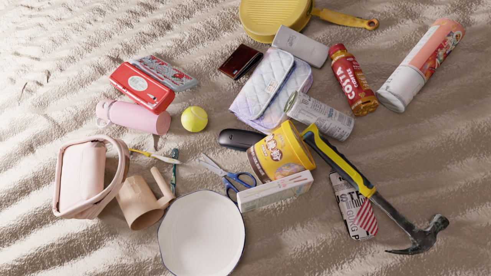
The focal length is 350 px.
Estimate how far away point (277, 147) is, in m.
0.706
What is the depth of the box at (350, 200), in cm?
72.4
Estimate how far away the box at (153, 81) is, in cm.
91.8
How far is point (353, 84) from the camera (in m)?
0.772
